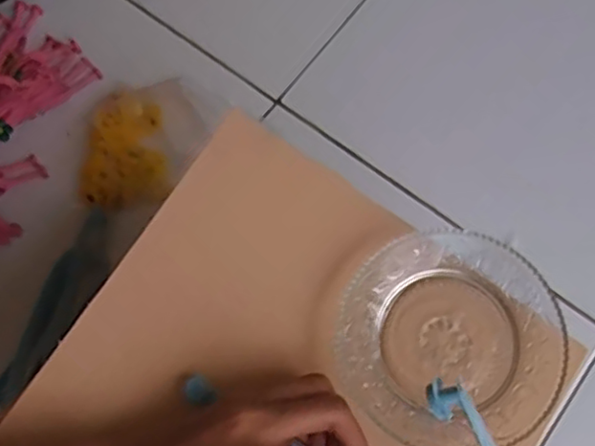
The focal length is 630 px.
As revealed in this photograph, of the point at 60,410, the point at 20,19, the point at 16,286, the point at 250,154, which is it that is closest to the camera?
the point at 60,410

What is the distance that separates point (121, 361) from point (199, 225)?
85 millimetres

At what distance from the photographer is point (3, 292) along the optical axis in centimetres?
60.9

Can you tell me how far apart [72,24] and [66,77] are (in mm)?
66

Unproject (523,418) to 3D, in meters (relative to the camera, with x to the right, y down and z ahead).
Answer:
(0.113, 0.098, 0.310)

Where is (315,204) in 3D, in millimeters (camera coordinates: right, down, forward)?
(10, -11, 357)

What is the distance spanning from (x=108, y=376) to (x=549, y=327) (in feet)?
0.77

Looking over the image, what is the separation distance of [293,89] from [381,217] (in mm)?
342

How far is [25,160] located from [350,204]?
0.41 metres

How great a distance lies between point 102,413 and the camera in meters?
0.33

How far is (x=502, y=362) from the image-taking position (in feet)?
1.07

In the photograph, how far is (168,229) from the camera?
0.36 metres

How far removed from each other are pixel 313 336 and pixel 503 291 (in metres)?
0.11

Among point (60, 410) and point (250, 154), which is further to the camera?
point (250, 154)

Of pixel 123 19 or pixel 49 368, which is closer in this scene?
pixel 49 368

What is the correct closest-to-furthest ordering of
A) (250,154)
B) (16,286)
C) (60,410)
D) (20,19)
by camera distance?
1. (60,410)
2. (250,154)
3. (16,286)
4. (20,19)

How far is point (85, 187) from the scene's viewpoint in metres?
0.62

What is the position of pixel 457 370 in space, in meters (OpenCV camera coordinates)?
(0.085, 0.078, 0.329)

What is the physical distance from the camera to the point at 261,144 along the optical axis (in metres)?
0.36

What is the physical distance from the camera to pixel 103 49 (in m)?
0.67

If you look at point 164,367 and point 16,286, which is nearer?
point 164,367

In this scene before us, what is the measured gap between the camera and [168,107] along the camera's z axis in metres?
0.49

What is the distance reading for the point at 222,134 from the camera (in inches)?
14.49
